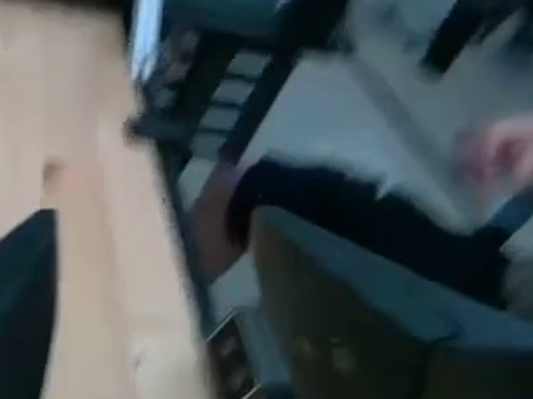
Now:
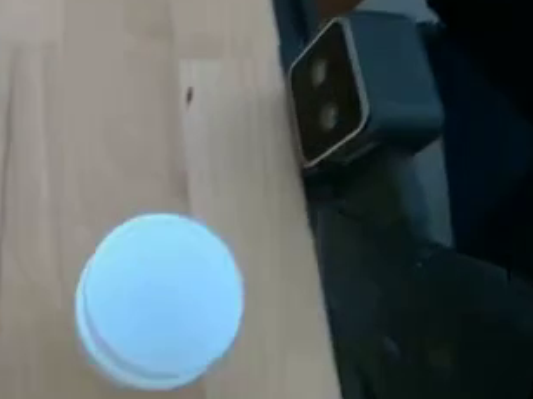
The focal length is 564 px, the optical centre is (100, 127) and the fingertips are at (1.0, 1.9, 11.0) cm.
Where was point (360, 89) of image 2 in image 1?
[255, 360]
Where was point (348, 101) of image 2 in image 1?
[248, 368]
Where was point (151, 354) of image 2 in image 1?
out of view
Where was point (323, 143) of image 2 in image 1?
[235, 397]
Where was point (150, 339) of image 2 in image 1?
out of view
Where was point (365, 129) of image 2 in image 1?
[258, 389]
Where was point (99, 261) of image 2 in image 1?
out of view
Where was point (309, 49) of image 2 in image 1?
[221, 328]
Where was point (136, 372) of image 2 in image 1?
out of view
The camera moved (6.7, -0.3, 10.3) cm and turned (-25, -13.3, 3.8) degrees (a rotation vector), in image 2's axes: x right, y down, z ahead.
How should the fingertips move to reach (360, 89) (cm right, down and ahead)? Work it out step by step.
Match in image 1: (255, 360)
Lens distortion: small
With the camera's turn undone = (255, 360) rotated by (25, 13.3, -3.8) degrees = (399, 95)
Shift in x = 399 − 360 = 39 px
Pixels from centre = 399 − 100 = 299 px
Depth = (focal length × move right − pixels from centre × move ahead) / shift = (564 × 6.7 − 299 × 10.3) / 39 = (3778.8 − 3079.7) / 39 = 699.1 / 39 = 17.9 cm
Right of the camera = (x − centre x) × depth / focal length = (360 − 100) × 17.9 / 564 = 8.3 cm
Down from the camera = (y − centre y) × depth / focal length = (89 − 127) × 17.9 / 564 = -1.2 cm
Offset = (right, down, depth) − fingertips = (8.3, -1.2, 17.9) − (1.0, 1.9, 11.0) = (7.3, -3.1, 6.9) cm
Between the fingers? no
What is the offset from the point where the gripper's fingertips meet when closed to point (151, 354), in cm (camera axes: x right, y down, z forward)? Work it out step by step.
Match in image 1: out of view, so can't triangulate
Estimated depth ≈ 11.9 cm
Right of the camera = (x − centre x) × depth / focal length = (151 − 100) × 11.9 / 564 = 1.1 cm
Down from the camera = (y − centre y) × depth / focal length = (354 − 127) × 11.9 / 564 = 4.8 cm
Offset = (right, down, depth) − fingertips = (1.1, 4.8, 11.9) − (1.0, 1.9, 11.0) = (0.1, 2.9, 0.9) cm
Between the fingers? no
